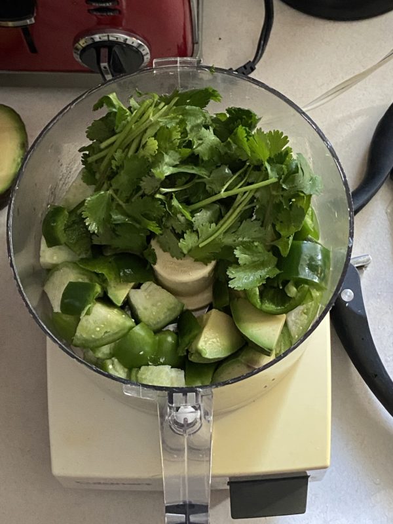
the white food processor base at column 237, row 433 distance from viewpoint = 64.7 cm
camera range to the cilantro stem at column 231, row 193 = 58.0 cm
